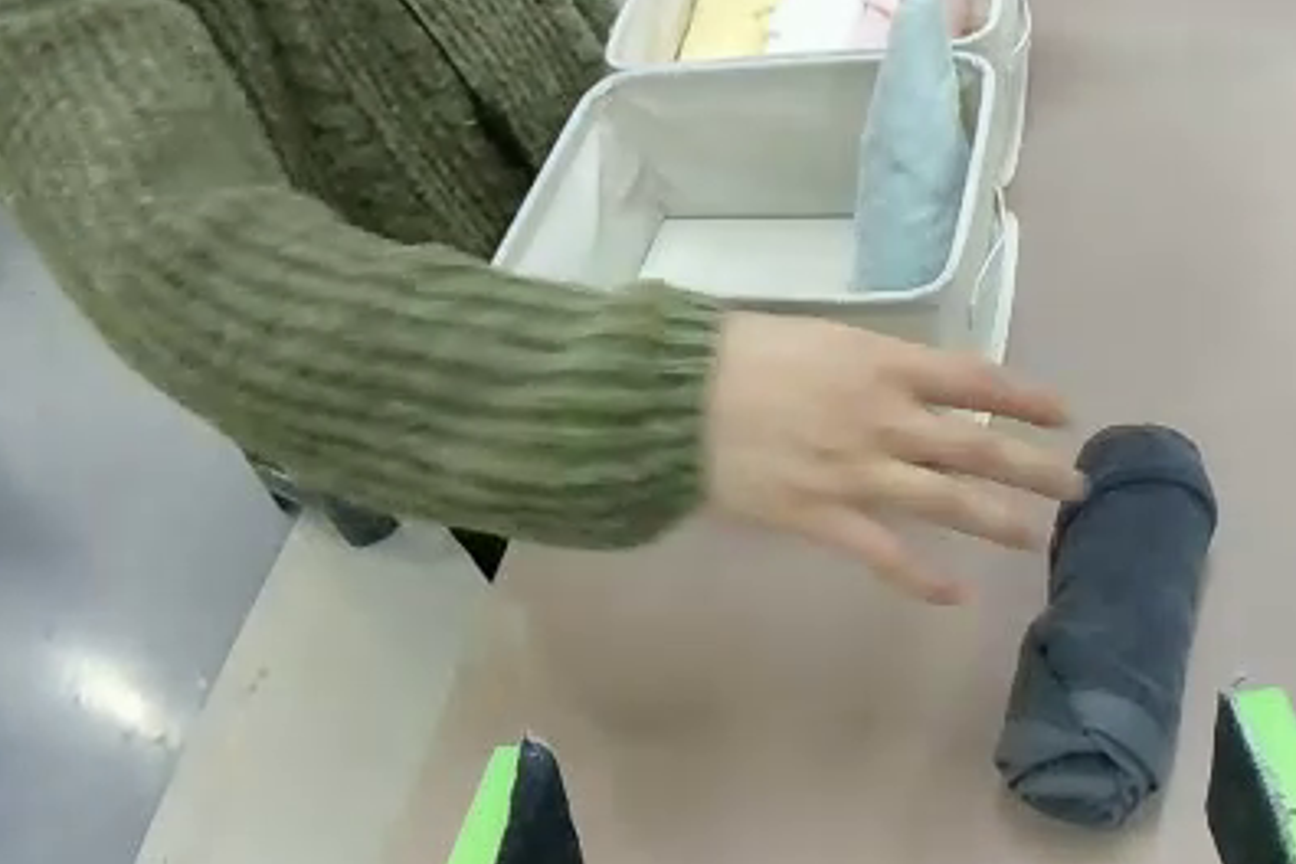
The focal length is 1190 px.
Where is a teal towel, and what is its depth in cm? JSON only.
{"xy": [911, 181], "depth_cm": 67.9}
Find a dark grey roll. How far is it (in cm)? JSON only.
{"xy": [1084, 754], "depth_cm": 49.7}
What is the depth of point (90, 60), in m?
0.445
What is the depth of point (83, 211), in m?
0.435
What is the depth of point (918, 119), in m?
0.673
